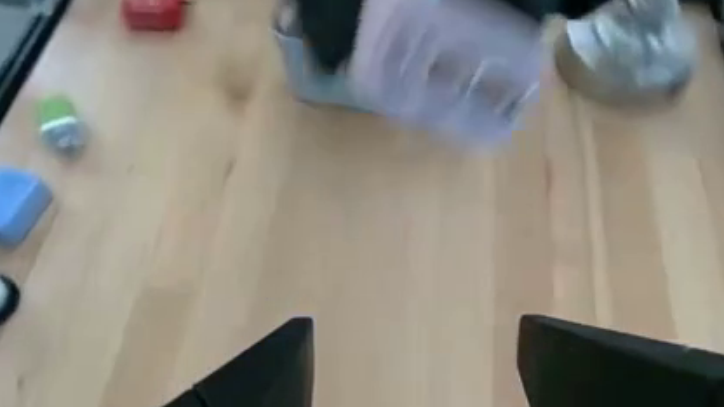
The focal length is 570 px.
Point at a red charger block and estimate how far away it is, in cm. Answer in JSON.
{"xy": [154, 2], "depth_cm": 59.3}
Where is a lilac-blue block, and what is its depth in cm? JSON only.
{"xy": [11, 199], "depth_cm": 46.2}
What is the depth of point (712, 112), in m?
0.550
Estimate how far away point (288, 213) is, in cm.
49.1
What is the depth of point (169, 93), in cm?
55.9
